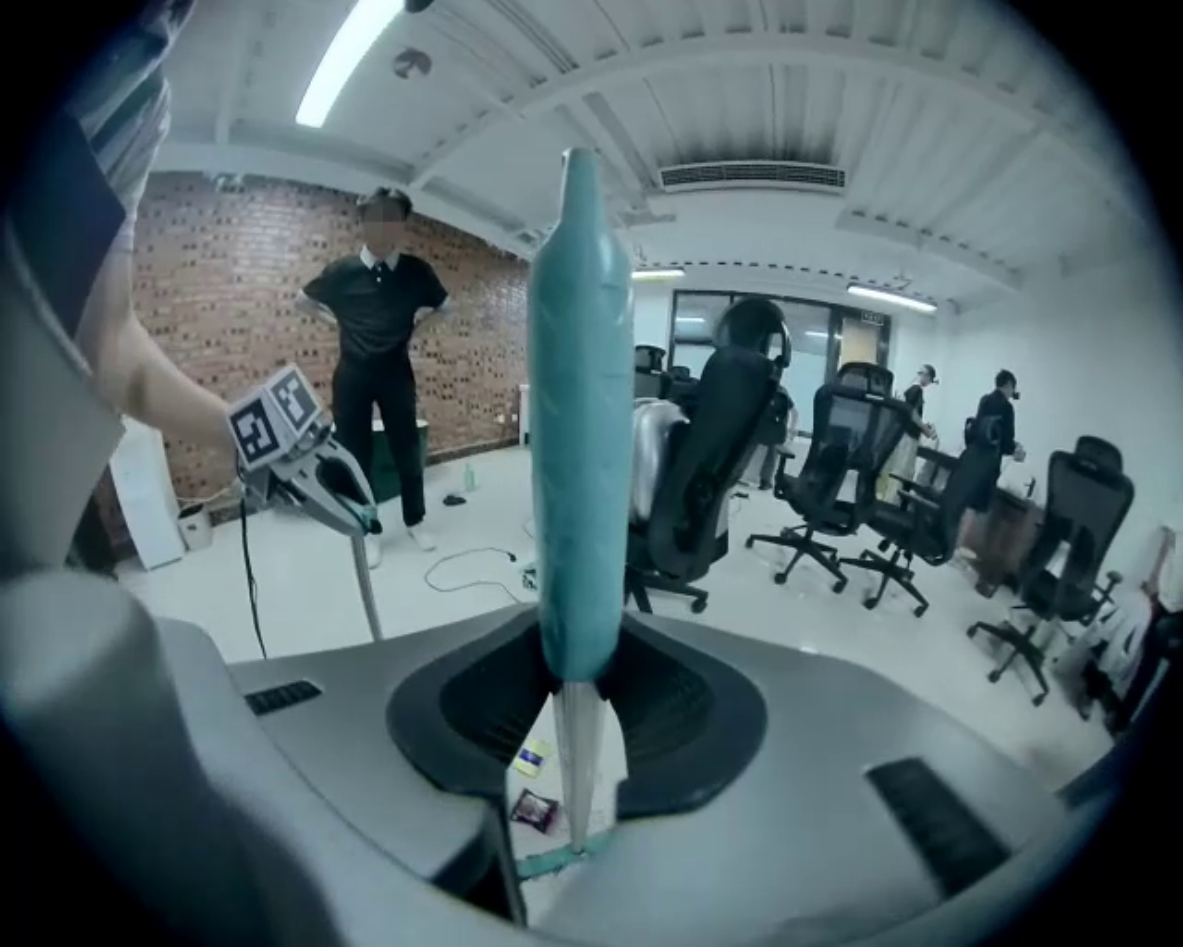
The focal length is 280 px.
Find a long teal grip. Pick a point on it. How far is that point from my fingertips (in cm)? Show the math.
Where the fingertips would meet: at (565, 600), depth ≈ 10.7 cm
Long teal grip: at (581, 274), depth ≈ 6.1 cm
Ahead = object depth − fingertip depth = 6.1 − 10.7 = -4.6 cm
Right of the fingertips ≈ 0.7 cm
Down from the fingertips ≈ -10.1 cm
Straight-line distance = √(ahead² + right² + down²) = √((-4.6)² + 0.7² + (-10.1)²) = 11.1 cm
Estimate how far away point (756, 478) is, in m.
2.744
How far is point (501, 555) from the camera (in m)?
1.402
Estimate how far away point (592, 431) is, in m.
0.071
